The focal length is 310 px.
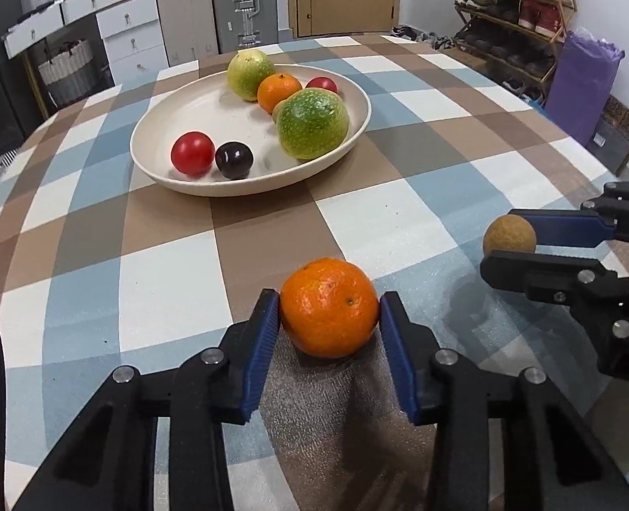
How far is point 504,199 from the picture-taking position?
189 mm

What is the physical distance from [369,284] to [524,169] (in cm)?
19.9

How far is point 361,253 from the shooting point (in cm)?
16.6

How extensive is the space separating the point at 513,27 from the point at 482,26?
35.0 centimetres

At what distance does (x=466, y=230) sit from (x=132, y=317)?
7.93 inches

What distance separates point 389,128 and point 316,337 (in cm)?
20.2

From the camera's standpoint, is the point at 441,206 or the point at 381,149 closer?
the point at 441,206

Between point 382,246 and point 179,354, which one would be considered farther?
point 382,246

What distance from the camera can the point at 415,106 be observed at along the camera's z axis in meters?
0.269

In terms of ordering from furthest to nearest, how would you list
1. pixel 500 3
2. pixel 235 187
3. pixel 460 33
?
pixel 460 33 → pixel 500 3 → pixel 235 187

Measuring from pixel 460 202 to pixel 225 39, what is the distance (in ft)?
5.575

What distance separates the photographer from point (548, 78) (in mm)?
925

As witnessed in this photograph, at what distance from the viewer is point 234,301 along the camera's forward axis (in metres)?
0.151

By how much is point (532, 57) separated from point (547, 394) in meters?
1.684

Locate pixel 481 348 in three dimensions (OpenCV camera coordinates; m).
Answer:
(0.081, 0.048, 0.130)

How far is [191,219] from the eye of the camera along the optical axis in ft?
0.605

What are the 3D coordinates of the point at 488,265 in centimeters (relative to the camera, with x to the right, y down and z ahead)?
(7.5, 0.6, 11.8)

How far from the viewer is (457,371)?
7.4 cm

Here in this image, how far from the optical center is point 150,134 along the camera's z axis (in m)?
0.220

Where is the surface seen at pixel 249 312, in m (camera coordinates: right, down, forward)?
(-0.032, 0.028, 0.147)

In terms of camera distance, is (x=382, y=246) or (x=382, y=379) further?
(x=382, y=246)

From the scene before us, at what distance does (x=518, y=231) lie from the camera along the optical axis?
0.115m

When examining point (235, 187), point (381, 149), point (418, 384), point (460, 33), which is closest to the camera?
point (418, 384)
